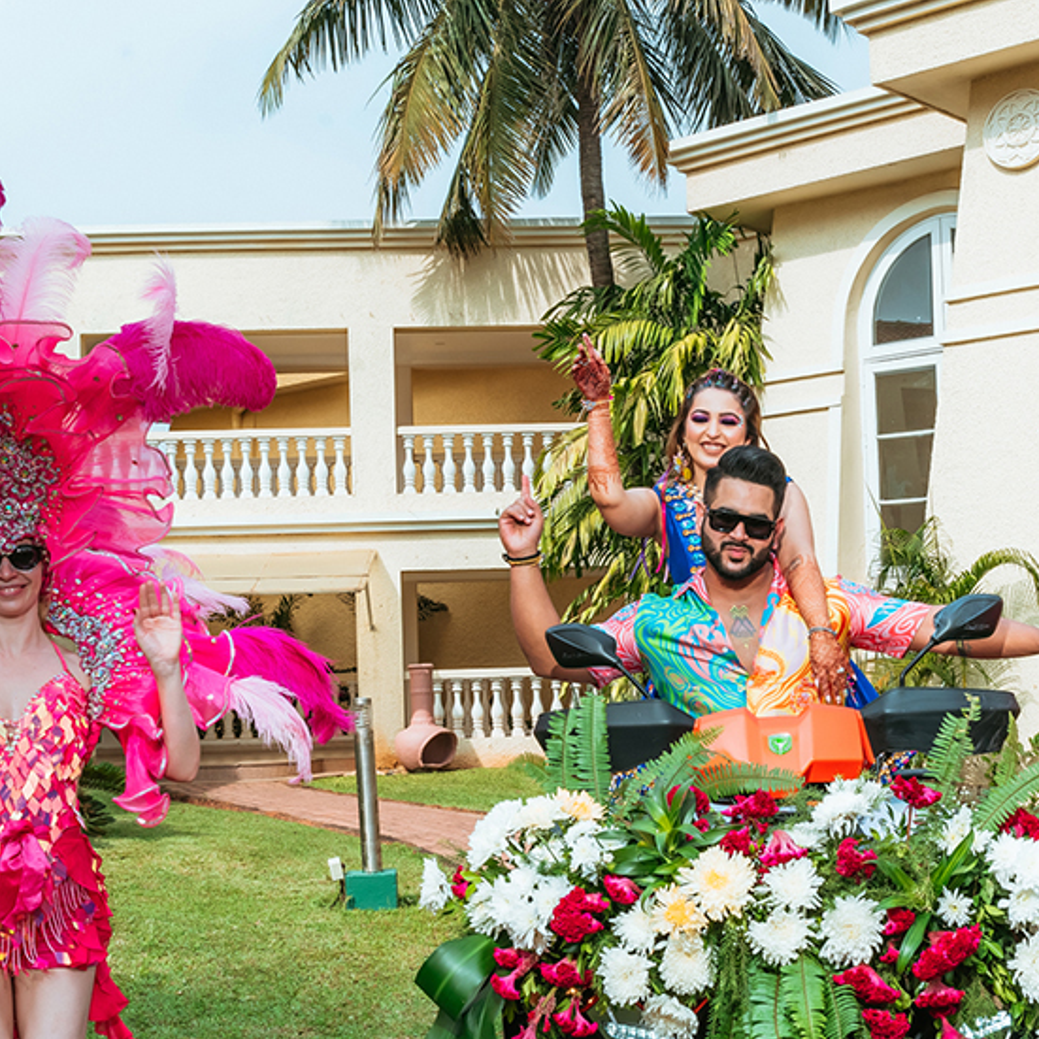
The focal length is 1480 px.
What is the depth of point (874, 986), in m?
2.62
